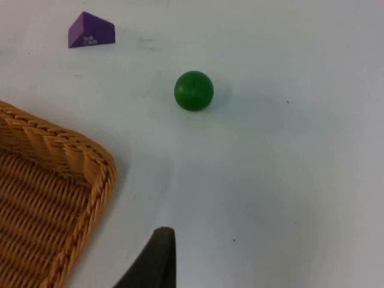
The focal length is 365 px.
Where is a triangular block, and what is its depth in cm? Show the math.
Position in the image: (90, 29)
Opposite edges: (68, 29), (114, 29)
Size in pixels = 114 − 68 = 46 px
Physical size ≈ 5.8 cm
Depth = focal length × physical size ÷ size in pixels = 365 × 5.8 ÷ 46 = 46.0 cm
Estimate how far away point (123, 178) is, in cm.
39.7
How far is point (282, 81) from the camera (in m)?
0.43
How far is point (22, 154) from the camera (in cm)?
40.4
